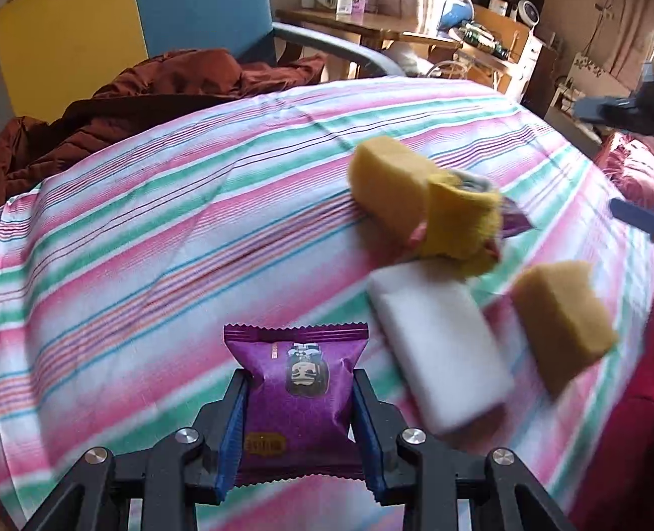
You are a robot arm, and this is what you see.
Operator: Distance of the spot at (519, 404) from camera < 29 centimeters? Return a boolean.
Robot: true
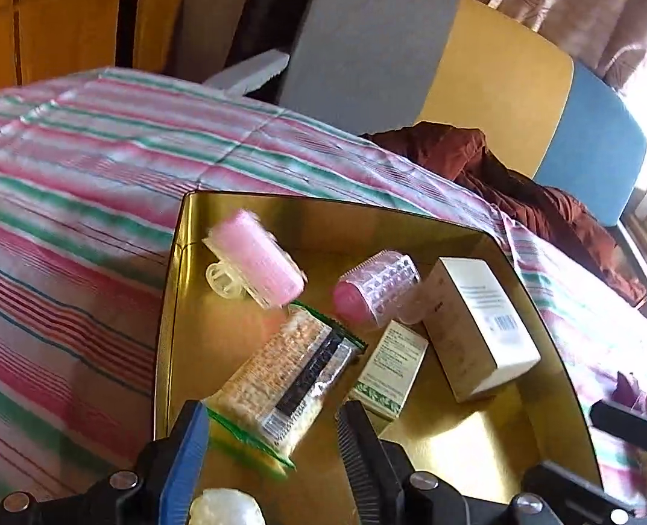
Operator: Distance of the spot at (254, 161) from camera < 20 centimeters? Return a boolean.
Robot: false
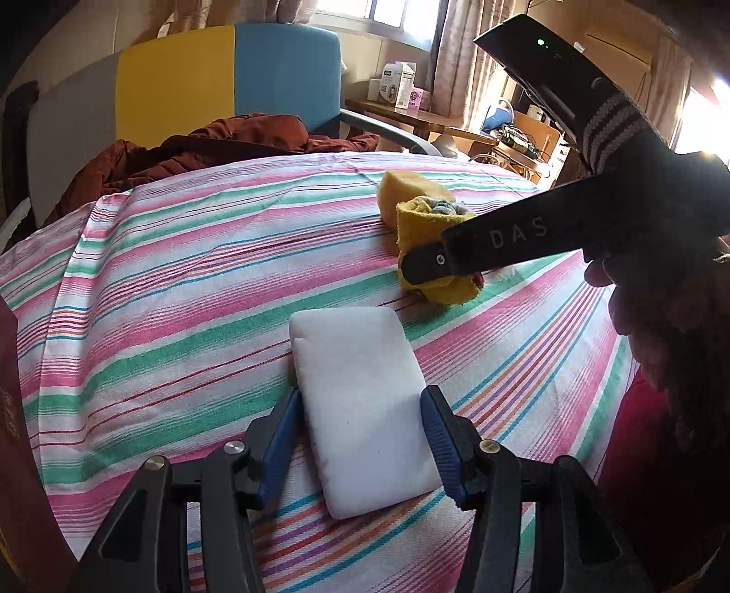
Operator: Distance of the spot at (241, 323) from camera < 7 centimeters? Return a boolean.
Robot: false
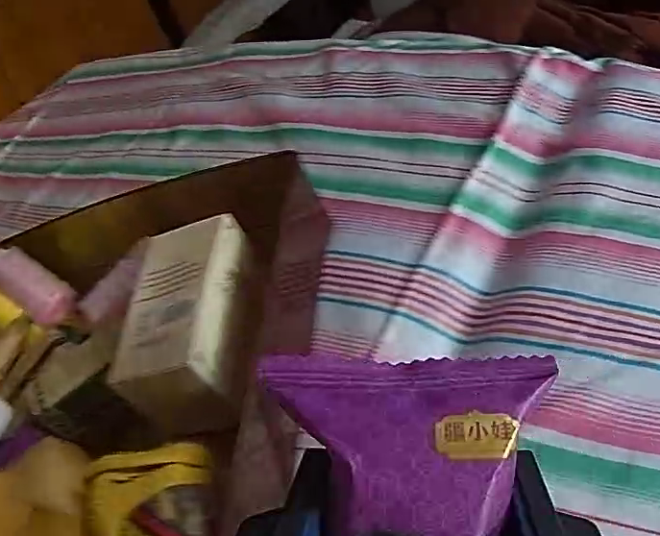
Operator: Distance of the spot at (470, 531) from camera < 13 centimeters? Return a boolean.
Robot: true
